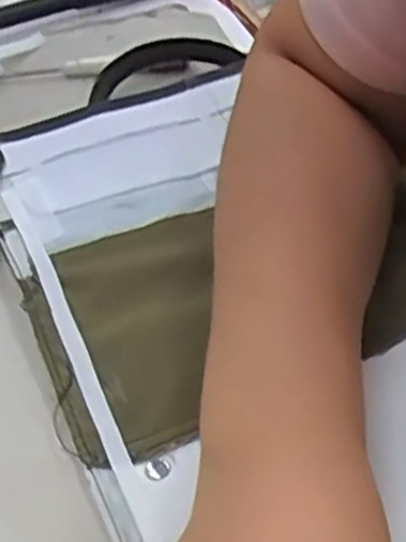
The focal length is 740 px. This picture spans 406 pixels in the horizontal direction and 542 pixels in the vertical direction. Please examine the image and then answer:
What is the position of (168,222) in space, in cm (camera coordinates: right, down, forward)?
(-1.6, -2.3, 38.7)

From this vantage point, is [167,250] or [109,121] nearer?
[167,250]

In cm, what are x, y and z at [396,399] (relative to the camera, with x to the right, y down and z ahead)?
(8.2, 5.4, 30.1)

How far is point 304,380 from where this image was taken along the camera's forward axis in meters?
0.243

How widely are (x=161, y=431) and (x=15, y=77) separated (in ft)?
0.934

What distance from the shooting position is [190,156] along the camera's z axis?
1.363ft

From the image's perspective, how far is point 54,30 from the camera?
21.21 inches

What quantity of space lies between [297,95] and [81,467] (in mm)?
178

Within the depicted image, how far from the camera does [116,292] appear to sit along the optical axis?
358mm

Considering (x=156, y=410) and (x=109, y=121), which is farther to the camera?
(x=109, y=121)

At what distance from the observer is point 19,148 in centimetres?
42.7

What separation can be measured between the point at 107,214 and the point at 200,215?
48mm

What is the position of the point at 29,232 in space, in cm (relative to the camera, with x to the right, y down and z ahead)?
(-8.5, -1.7, 38.6)

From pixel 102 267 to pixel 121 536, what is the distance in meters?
0.138

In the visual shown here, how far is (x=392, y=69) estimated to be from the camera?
298 millimetres

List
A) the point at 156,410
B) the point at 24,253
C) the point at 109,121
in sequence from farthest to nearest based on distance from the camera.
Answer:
the point at 109,121, the point at 24,253, the point at 156,410

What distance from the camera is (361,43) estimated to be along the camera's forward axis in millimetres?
297

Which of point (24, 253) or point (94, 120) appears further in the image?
point (94, 120)

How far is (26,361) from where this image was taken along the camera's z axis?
34.4cm

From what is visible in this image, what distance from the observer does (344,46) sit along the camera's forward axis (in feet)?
0.994

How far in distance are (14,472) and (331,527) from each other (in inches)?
6.04

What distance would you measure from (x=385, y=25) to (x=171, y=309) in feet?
0.495

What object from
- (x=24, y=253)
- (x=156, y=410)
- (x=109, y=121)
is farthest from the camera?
(x=109, y=121)
